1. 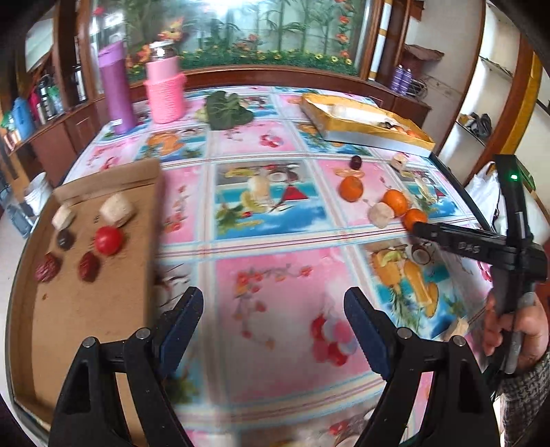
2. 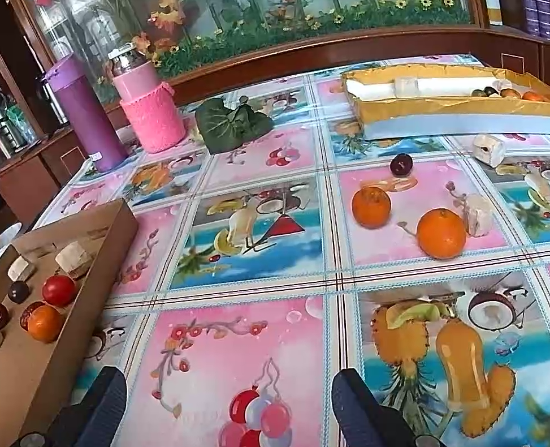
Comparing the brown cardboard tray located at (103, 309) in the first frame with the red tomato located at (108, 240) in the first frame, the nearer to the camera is the brown cardboard tray.
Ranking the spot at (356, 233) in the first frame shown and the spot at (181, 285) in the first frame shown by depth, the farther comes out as the spot at (356, 233) in the first frame shown.
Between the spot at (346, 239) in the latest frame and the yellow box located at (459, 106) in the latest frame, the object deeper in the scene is the yellow box located at (459, 106) in the latest frame.
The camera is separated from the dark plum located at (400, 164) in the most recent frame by 30 cm.
